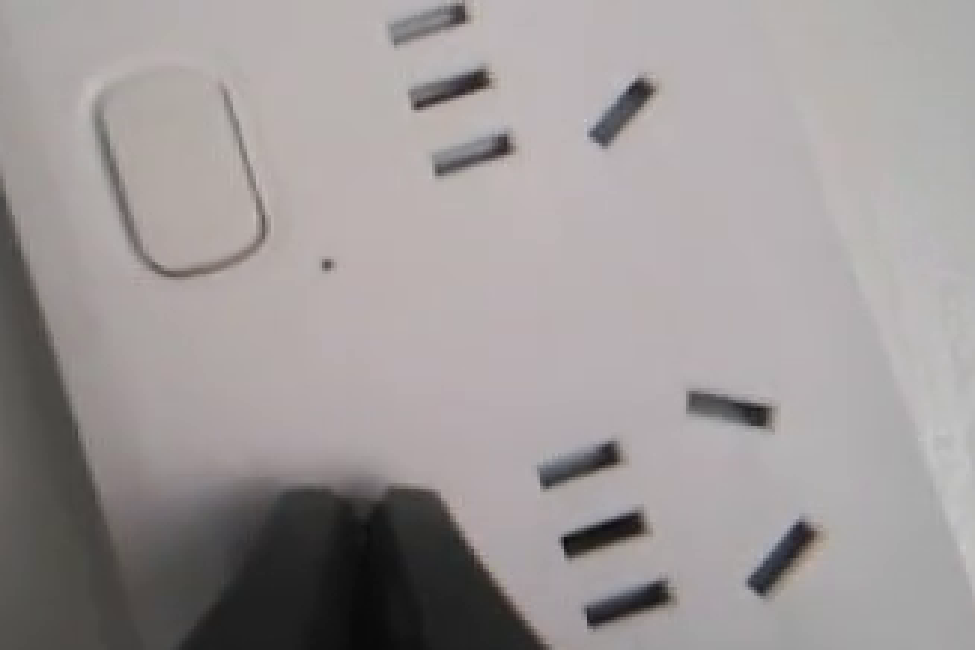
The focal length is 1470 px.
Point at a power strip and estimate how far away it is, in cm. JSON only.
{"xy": [401, 156], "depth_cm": 12.8}
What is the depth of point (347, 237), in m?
0.127
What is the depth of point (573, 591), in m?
0.125
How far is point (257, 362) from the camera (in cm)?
12.5
